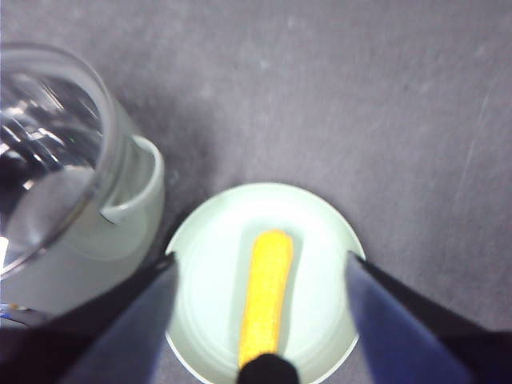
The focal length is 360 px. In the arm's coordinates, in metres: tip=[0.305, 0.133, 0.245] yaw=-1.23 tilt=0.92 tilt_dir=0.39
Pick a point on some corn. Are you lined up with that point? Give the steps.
Corn: at (273, 250)
Going straight down, the gripper lands at: (274, 344)
Error right in the image: about 0.000 m
Error up in the image: about 0.080 m
Image right, in the arm's axes = (cos(yaw), sin(yaw)) = (cos(-1.23), sin(-1.23)) = (0.334, -0.942)
Image up, in the arm's axes = (-sin(yaw), cos(yaw)) = (0.942, 0.334)
Move = error right * image right + error up * image up = 0.000 * (0.334, -0.942) + 0.080 * (0.942, 0.334) = (0.075, 0.027) m
Goal = tip + move = (0.305, 0.133) + (0.075, 0.027) = (0.380, 0.160) m
Distance to move = sqrt(0.075^2 + 0.027^2) = 0.080 m
Lined up (within 0.02 m)? 0.080 >= 0.02, so no
